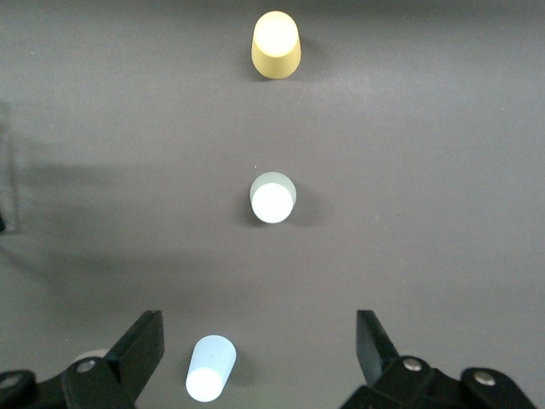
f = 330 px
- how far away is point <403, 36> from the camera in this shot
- Depth: 0.502m.
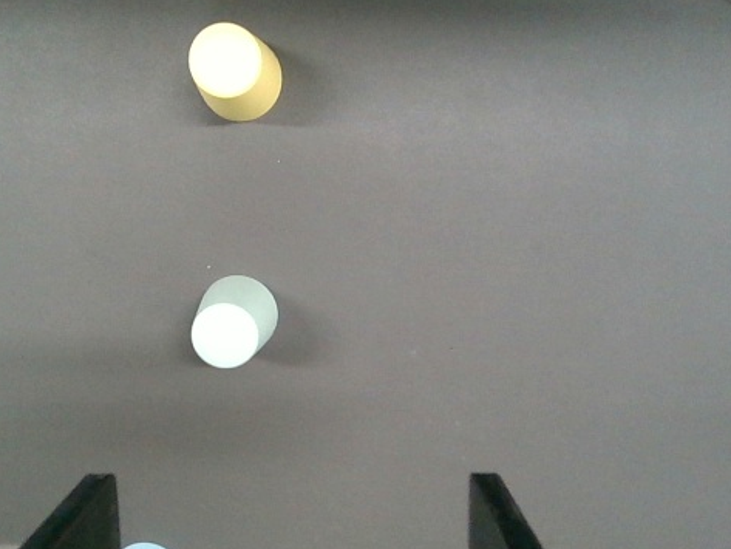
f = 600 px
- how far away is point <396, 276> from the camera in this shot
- Depth: 0.579m.
